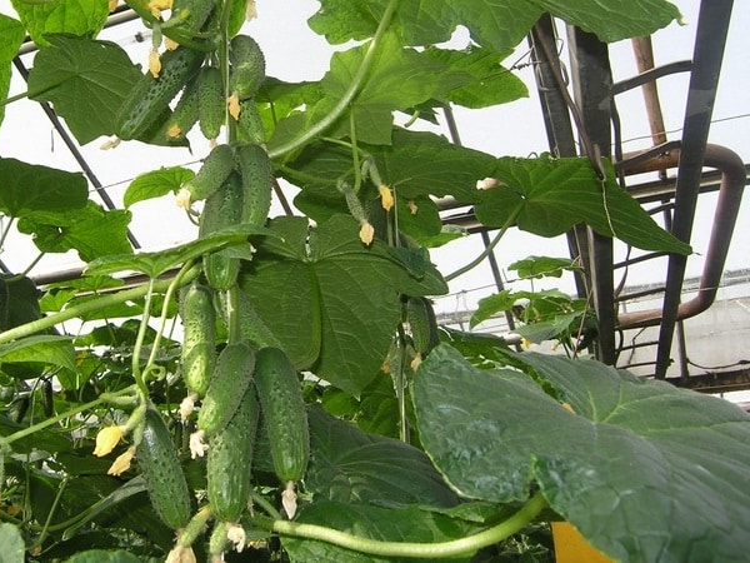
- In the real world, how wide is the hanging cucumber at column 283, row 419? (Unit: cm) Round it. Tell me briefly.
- Close to 3 centimetres.
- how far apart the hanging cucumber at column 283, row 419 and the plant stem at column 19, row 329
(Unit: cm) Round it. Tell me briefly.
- Estimated: 19 centimetres.
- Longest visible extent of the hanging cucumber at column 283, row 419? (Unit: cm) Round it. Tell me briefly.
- Estimated 11 centimetres.
